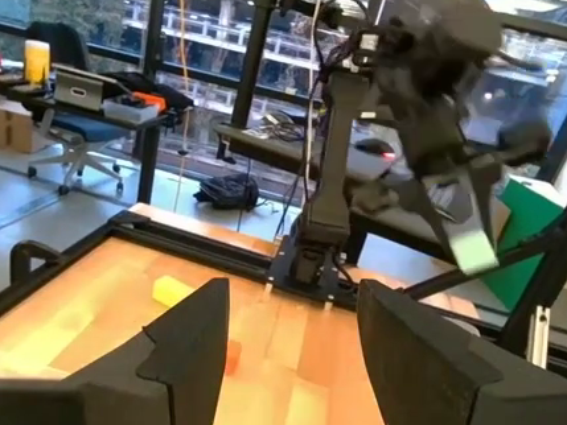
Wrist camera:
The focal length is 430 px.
checking depth order, the spot at 29,1 or the spot at 150,139 nearer the camera?
[A] the spot at 150,139
[B] the spot at 29,1
[A]
From this vantage point, how far off is the spot at 16,141?
[A] 7.5 feet
[B] 5.3 feet
[C] 10.6 feet
[C]
Quick sanity check: the spot at 130,166 more than 5 feet out from the camera?
[A] No
[B] Yes
[B]
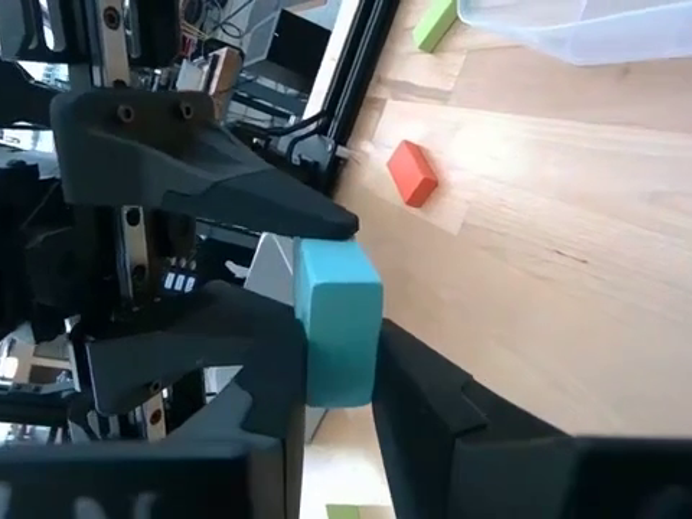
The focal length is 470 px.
checking depth order, the spot at 581,91 or the spot at 263,186 nearer the camera?
[A] the spot at 581,91
[B] the spot at 263,186
[B]
From this vantage point, how far off is the spot at 19,394?
[A] 2.6 feet
[B] 1.7 feet
[B]
Quick sanity check: the spot at 549,172 more than 0.5 feet out from the camera?
[A] No
[B] Yes
[B]
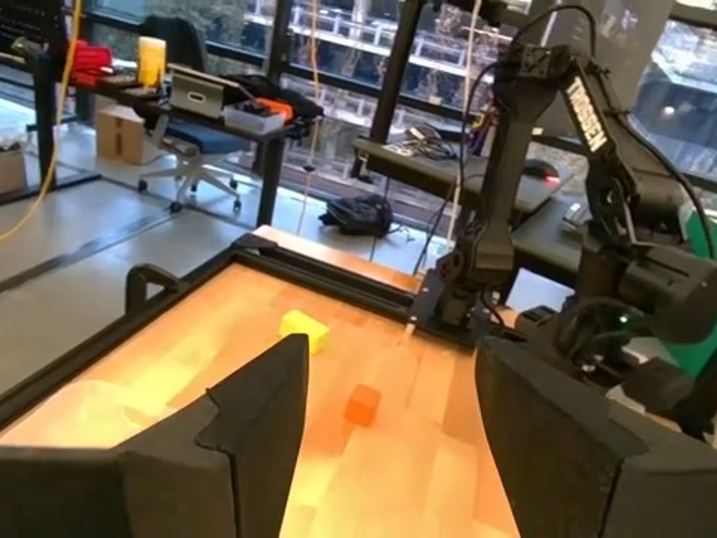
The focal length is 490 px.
checking depth order, the spot at 681,159 or the spot at 532,250 nearer the camera?
[A] the spot at 532,250
[B] the spot at 681,159
[A]
From this vantage point, how far off is the spot at 692,105?
[A] 9.6 feet
[B] 14.4 feet
[C] 6.5 feet
[D] 21.5 feet
[A]
Quick sanity check: the spot at 542,184 more than 8 feet out from the camera?
[A] Yes
[B] No
[B]
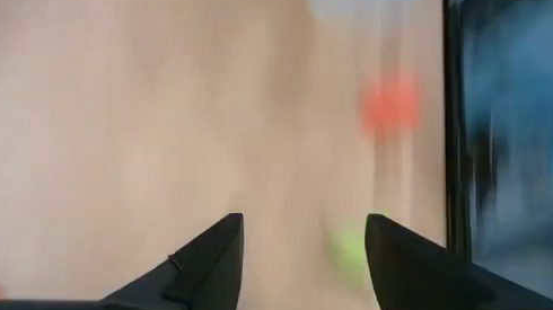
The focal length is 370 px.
checking depth order, the spot at 365,268 or the spot at 461,204 nearer the camera?
[A] the spot at 365,268
[B] the spot at 461,204
[A]
From this vantage point, how far off is the spot at 154,223?
[A] 1.9 feet
[B] 0.5 feet
[C] 3.7 feet
[D] 1.0 feet
[D]
Quick sanity check: the spot at 45,200 more than 0.4 feet out from the camera?
[A] No
[B] Yes
[B]
